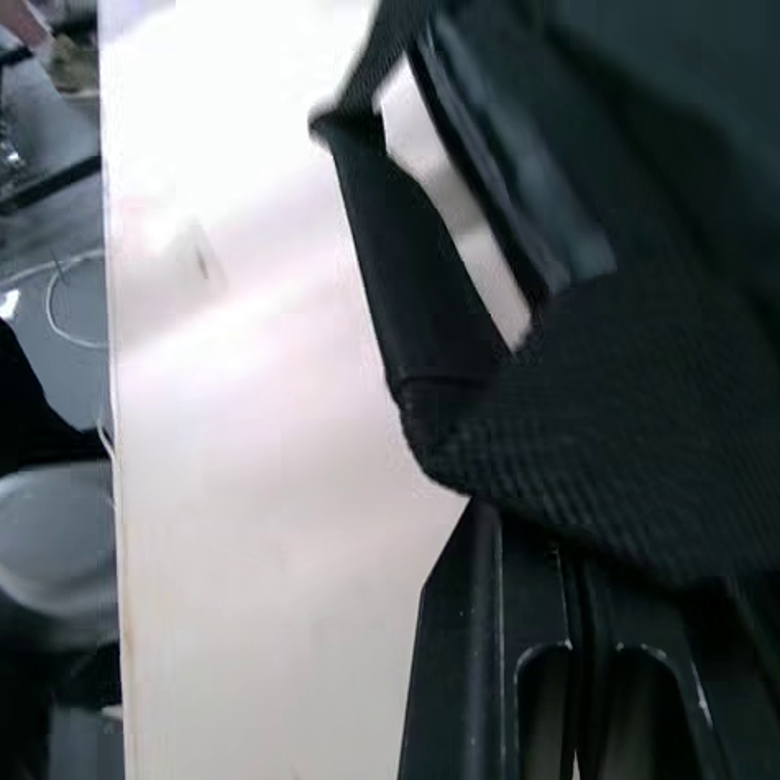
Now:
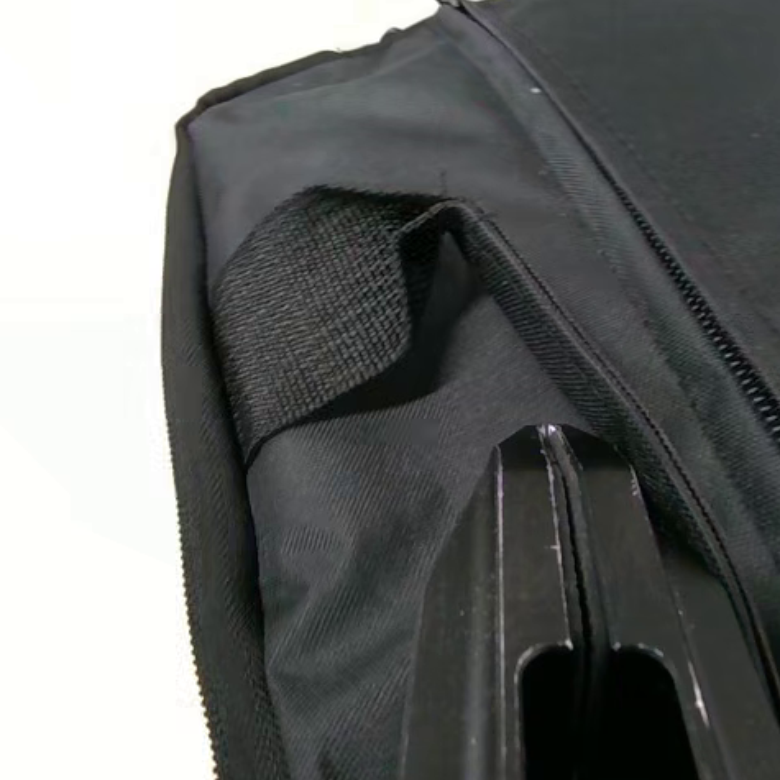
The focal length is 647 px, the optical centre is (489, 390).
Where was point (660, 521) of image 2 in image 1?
on the gripper
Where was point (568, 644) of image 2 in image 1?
on the gripper
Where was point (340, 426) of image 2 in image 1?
out of view
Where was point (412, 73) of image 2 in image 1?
out of view
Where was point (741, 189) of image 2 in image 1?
out of view
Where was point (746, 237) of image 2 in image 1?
out of view
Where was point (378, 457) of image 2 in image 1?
out of view
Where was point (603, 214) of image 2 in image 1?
out of view
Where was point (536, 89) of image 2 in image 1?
out of view
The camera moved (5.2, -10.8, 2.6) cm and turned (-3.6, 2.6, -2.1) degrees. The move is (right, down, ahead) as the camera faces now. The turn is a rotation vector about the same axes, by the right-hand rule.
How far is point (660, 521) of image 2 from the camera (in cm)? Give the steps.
Same point in image 1: it moves with the camera, so can't triangulate
Depth by eye ~ 7.1 cm
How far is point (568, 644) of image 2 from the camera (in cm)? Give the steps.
Same point in image 1: it moves with the camera, so can't triangulate
Depth by eye ~ 5.7 cm
